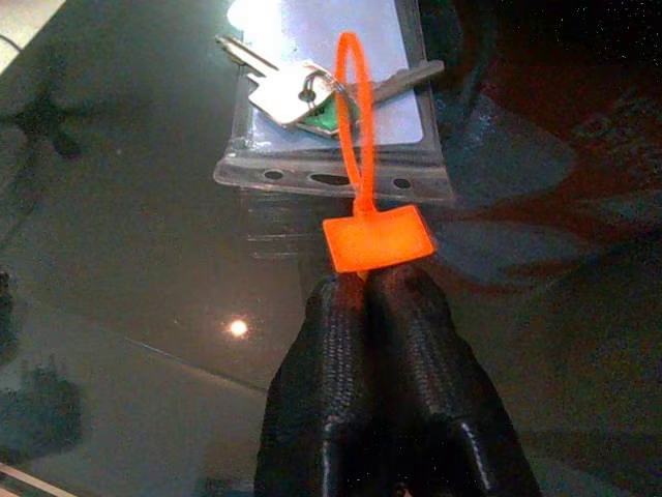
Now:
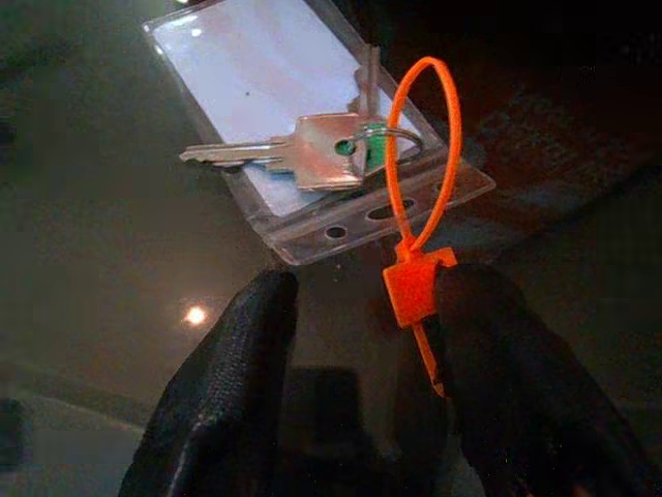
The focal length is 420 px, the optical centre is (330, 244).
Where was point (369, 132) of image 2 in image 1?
moved
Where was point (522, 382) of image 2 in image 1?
on the gripper
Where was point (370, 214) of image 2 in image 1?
moved
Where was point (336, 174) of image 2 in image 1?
moved
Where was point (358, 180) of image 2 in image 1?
moved
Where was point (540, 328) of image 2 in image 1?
on the gripper
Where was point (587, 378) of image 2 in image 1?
on the gripper
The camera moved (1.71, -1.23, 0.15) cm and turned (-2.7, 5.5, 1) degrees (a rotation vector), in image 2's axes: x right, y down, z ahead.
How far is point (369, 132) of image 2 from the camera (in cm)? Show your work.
Same point in image 1: it moved, so can't triangulate
Estimated depth ≈ 12.5 cm
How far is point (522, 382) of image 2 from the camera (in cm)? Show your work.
Same point in image 1: it moves with the camera, so can't triangulate
Estimated depth ≈ 6.5 cm
